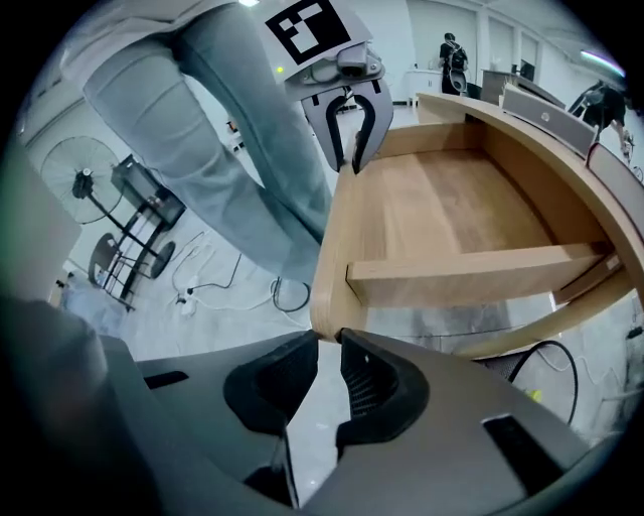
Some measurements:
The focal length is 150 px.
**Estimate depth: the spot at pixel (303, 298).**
Roughly 51.1 cm.

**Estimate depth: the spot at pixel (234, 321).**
Roughly 51.4 cm.

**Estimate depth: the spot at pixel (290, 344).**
Roughly 7.9 cm.

